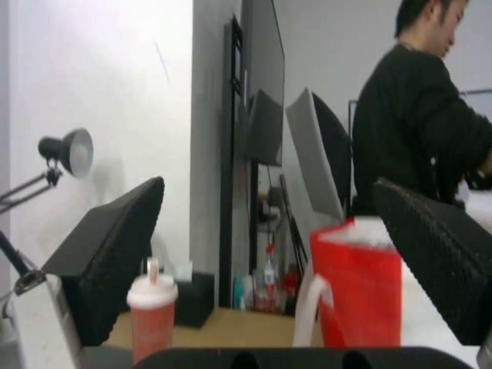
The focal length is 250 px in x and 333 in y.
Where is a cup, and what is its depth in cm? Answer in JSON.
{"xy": [152, 293], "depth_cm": 42.7}
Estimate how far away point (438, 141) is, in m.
0.812
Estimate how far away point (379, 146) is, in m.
0.933
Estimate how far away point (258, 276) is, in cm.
140.8
